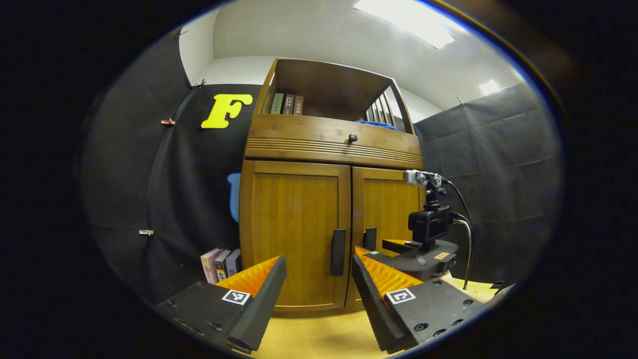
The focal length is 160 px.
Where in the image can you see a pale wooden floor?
(319, 334)

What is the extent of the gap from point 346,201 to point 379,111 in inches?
25.37

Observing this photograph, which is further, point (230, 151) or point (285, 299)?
point (230, 151)

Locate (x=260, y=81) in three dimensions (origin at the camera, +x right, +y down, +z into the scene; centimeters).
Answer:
(-44.7, -91.8, 97.2)

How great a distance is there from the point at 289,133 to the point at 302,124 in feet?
0.167

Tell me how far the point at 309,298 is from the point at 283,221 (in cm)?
28.9

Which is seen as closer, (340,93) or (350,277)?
(350,277)

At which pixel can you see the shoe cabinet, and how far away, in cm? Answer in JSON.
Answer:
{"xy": [329, 219], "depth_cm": 39.4}

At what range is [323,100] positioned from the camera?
2.717ft

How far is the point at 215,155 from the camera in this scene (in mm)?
728

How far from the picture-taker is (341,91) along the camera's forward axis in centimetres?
74.4

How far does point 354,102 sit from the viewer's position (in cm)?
83.1

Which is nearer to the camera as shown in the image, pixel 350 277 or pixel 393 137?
pixel 350 277

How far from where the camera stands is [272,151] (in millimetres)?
386

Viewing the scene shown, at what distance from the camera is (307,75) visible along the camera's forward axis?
2.044 ft

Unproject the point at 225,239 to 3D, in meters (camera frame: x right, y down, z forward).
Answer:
(-0.473, 0.331, 0.676)

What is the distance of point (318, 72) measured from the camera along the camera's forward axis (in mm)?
602

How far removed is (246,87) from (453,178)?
5.686 feet

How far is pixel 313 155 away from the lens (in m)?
0.402

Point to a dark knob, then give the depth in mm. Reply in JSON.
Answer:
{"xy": [353, 137], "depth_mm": 414}
